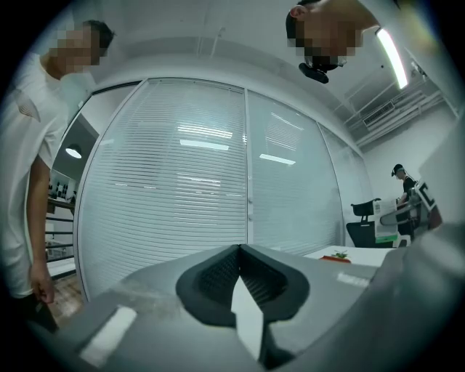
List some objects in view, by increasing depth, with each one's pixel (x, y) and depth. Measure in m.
1. tube light: [193, 143]; 0.637 m
2. white window blind: [297, 209]; 0.695 m

